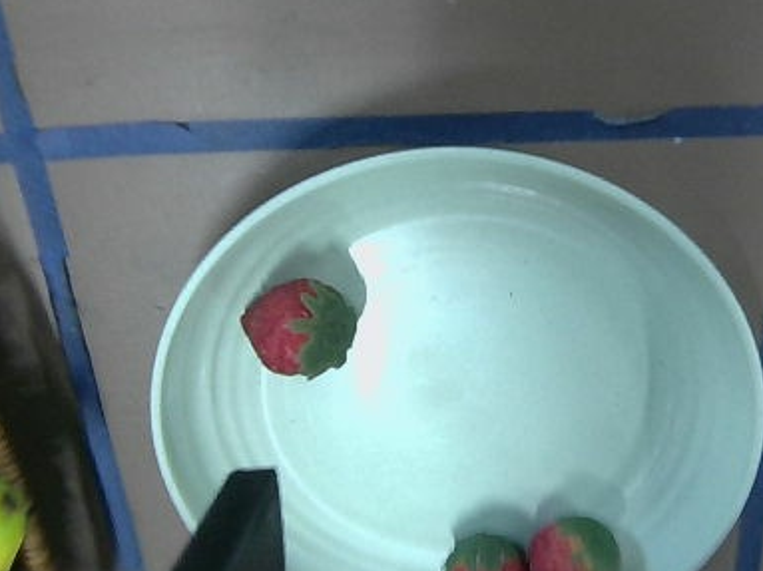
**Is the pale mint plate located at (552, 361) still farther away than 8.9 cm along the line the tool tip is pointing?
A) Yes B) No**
A

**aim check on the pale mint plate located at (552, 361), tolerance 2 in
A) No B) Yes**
B

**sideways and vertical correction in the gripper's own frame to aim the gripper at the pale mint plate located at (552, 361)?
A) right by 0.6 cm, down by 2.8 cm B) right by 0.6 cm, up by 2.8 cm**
A

